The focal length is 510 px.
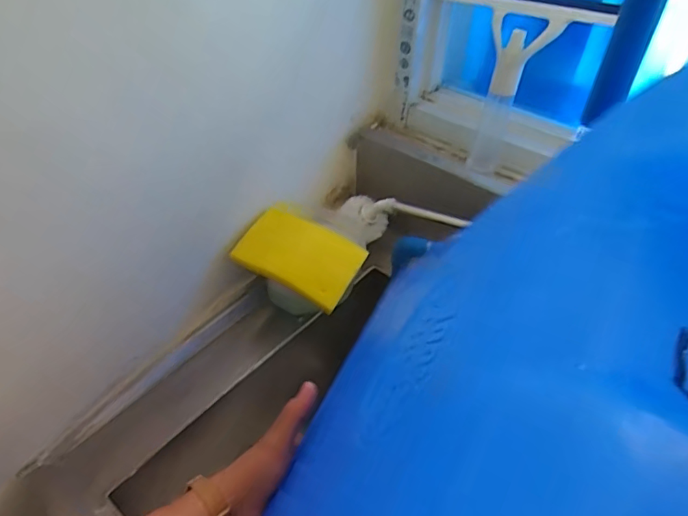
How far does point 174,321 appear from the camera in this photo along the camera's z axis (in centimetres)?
62.6

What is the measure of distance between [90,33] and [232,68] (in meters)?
0.236

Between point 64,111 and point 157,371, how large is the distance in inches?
15.51

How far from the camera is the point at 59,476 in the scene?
0.535 metres

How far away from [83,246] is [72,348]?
0.466ft

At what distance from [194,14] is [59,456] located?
0.490m

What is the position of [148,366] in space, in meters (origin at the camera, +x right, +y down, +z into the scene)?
(-0.243, 0.135, 0.616)

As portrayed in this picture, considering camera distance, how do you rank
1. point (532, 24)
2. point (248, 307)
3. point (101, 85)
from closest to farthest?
point (101, 85), point (532, 24), point (248, 307)

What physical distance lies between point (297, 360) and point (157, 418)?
0.196 meters

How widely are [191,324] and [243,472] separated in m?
0.273

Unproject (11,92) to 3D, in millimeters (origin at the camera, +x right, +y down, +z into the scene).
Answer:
(-171, -85, 248)

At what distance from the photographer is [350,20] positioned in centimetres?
71.8

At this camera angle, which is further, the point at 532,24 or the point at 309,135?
the point at 309,135

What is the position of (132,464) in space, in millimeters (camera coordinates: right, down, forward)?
(-232, 227, 542)

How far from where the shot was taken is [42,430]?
1.740 ft

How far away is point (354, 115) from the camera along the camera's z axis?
2.629ft

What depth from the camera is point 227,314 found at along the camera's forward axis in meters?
0.693

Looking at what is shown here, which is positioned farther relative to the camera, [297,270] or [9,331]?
[297,270]

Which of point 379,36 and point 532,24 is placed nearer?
point 532,24

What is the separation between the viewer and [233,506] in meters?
0.416

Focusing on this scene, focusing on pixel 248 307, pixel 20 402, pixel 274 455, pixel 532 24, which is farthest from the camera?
pixel 248 307

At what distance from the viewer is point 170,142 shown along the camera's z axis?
48.4 cm

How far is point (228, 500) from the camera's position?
1.363 feet
